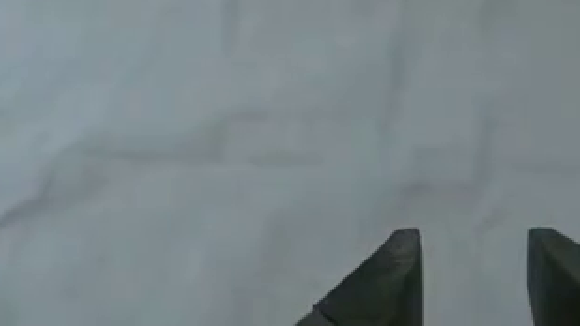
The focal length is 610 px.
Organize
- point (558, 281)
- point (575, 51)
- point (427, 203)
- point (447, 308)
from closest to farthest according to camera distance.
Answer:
1. point (558, 281)
2. point (447, 308)
3. point (427, 203)
4. point (575, 51)

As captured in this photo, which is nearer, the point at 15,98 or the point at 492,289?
the point at 492,289

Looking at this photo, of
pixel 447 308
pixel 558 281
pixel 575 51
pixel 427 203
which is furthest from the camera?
pixel 575 51

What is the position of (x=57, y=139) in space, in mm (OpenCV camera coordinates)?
(-93, -10, 272)

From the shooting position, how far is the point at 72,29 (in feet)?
1.05

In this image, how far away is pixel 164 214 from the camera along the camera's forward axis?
236mm

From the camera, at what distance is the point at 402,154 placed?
23.3 centimetres

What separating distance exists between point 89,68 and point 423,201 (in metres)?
0.17

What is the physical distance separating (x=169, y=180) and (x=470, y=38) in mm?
143

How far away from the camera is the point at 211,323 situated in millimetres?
204

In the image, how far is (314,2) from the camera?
0.30 m

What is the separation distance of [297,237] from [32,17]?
197 mm

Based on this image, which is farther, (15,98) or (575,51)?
(15,98)

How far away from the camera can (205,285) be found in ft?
0.70

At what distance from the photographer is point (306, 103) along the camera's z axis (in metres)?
0.26

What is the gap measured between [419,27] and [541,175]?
0.10 metres

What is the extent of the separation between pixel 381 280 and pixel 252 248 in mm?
140

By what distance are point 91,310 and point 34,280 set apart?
0.03m

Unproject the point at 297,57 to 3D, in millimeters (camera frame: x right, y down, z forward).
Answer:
(4, -48, 280)

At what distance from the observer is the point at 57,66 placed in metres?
0.30

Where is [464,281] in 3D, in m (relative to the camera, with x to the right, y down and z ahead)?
(0.058, 0.040, 0.194)

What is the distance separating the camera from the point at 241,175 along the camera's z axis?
0.792ft

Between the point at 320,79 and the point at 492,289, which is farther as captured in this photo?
the point at 320,79
